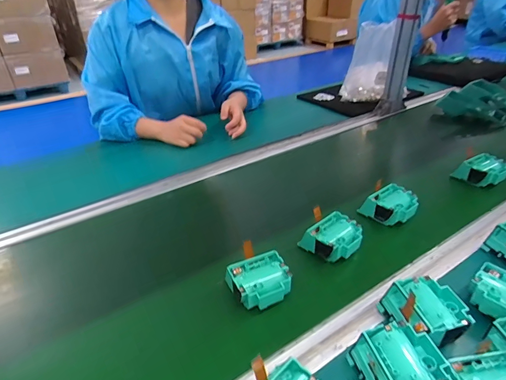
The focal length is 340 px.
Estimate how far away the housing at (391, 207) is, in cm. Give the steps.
Endpoints: (369, 195), (413, 215)
Actual size ≈ 8.4 cm
Apparent size = √((413 - 369)² + (215 - 195)²) = 48 px
Depth = focal length · actual size / apparent size = 340 · 8.4 / 48 = 59.5 cm
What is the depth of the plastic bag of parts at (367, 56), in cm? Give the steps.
Endpoints: (374, 22), (358, 102)
Actual size ≈ 24.5 cm
Apparent size = √((374 - 358)² + (102 - 22)²) = 82 px
Depth = focal length · actual size / apparent size = 340 · 24.5 / 82 = 101.6 cm
